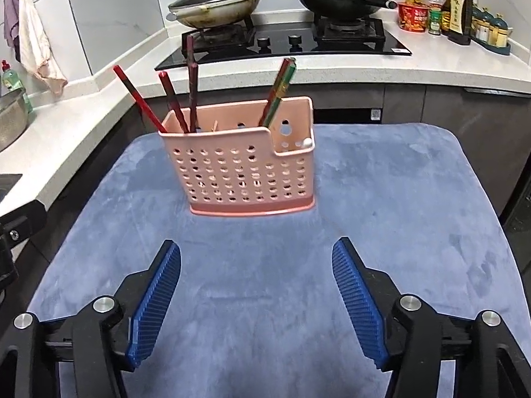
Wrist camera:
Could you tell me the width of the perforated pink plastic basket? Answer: 17.9 centimetres
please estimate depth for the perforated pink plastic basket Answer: 36.6 centimetres
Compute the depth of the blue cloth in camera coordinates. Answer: 25.1 centimetres
